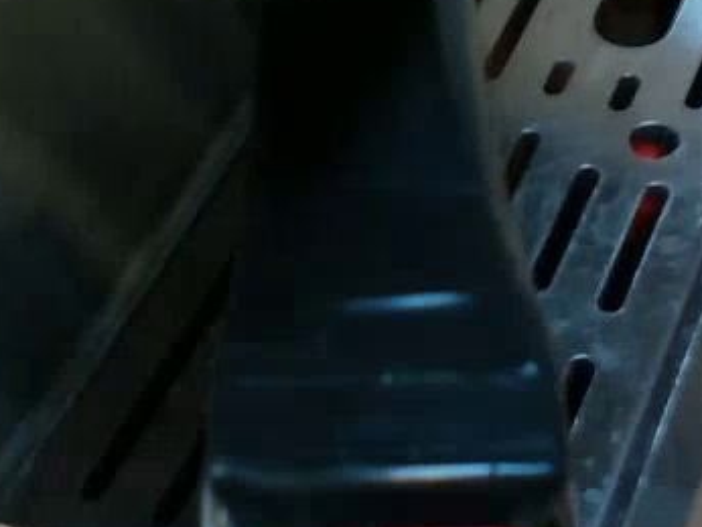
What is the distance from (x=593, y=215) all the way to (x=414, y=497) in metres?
0.195

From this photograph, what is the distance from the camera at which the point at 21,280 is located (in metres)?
0.235

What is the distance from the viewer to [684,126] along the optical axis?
28.6 cm

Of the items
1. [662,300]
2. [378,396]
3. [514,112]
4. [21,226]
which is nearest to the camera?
[378,396]

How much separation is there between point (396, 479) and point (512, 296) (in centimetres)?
2.0

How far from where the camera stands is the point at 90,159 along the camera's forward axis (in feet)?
0.807

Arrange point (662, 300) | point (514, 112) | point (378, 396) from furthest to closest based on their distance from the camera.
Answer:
point (514, 112) > point (662, 300) > point (378, 396)

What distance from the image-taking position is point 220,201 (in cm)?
28.5

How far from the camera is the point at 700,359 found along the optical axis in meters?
0.248

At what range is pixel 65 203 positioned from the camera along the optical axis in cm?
24.2

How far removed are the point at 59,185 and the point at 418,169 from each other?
0.481 ft

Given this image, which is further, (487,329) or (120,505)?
(120,505)

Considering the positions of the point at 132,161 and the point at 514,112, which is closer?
the point at 132,161

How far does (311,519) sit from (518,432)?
0.053 ft

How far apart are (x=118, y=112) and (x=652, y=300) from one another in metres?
0.116

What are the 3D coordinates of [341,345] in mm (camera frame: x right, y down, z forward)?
(-1, 6, 93)

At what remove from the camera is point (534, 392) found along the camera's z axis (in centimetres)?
9.1

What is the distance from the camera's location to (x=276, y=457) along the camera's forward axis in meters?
0.087

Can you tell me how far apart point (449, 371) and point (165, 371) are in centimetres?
17.3

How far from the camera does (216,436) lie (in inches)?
3.46

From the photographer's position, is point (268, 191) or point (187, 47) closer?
point (268, 191)

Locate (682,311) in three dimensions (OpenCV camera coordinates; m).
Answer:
(0.068, 0.010, 0.254)

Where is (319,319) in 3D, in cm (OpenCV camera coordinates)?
(-0.2, 0.4, 9.5)
